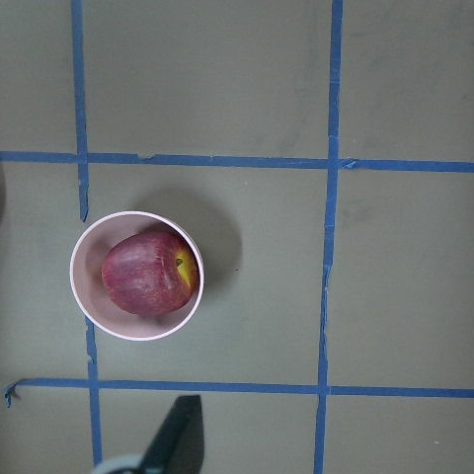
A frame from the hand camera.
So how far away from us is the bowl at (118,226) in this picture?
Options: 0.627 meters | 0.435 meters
0.435 meters
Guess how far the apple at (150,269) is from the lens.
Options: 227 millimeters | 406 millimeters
406 millimeters
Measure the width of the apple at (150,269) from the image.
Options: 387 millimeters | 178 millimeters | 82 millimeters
82 millimeters
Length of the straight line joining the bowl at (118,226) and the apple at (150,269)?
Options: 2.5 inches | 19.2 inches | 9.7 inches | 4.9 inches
2.5 inches
